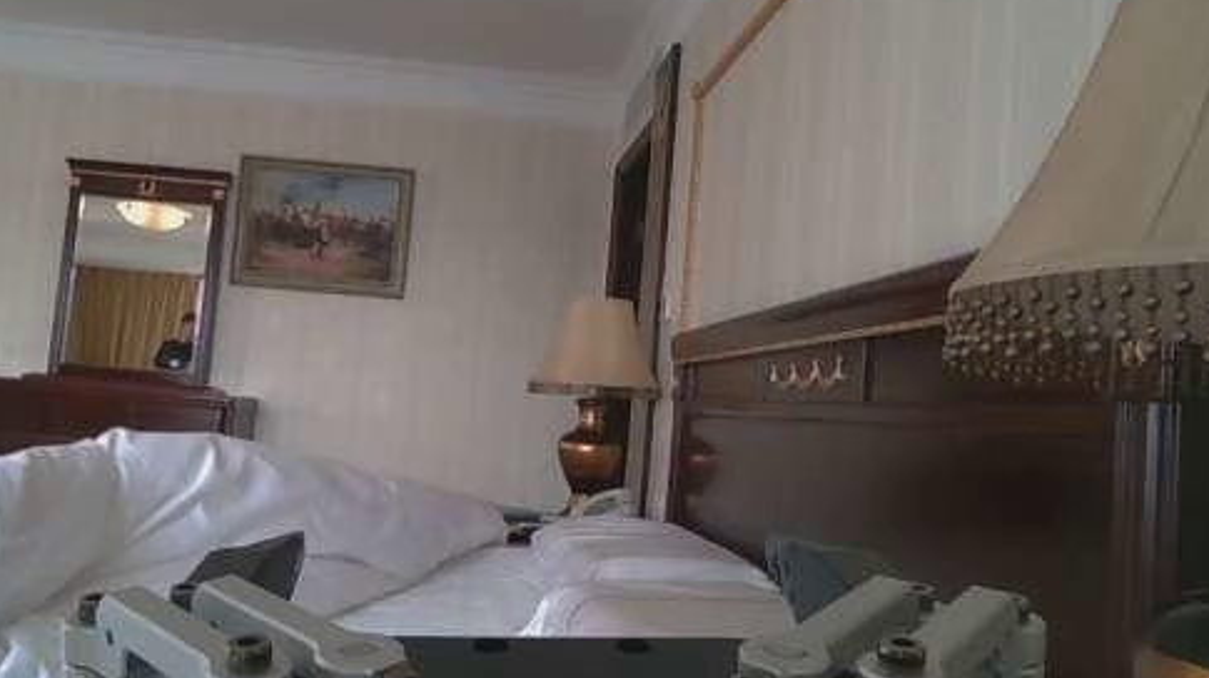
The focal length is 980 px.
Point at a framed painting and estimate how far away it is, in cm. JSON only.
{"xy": [322, 228], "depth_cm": 439.8}
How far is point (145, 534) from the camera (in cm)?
123.3
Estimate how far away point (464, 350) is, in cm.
439.4
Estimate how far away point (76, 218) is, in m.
4.294
